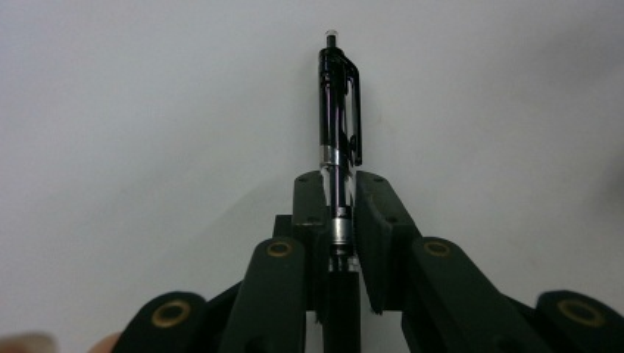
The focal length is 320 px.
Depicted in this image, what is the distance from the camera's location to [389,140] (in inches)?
5.45

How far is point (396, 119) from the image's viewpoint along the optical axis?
142 mm

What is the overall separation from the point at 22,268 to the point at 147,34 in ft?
0.39

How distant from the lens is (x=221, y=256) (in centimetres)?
12.1

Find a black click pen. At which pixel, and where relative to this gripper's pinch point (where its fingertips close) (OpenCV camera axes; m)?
(339, 111), offset (0.000, -0.029, -0.007)

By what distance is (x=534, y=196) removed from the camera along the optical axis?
128 mm

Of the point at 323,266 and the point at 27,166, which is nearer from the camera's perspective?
the point at 323,266

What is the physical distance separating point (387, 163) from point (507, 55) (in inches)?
3.37

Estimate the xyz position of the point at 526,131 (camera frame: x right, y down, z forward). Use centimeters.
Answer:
(9.4, -2.0, 13.9)

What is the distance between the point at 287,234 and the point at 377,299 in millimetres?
28

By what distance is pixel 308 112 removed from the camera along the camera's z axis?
0.14 metres

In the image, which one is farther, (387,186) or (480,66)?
(480,66)

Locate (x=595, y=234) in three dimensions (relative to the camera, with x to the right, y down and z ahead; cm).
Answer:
(10.9, 2.2, 12.2)

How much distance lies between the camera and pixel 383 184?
9.3cm

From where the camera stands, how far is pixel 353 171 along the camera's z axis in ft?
0.35

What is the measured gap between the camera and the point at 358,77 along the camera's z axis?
12.1cm

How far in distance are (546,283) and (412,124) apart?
79 mm

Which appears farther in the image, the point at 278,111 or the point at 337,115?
the point at 278,111
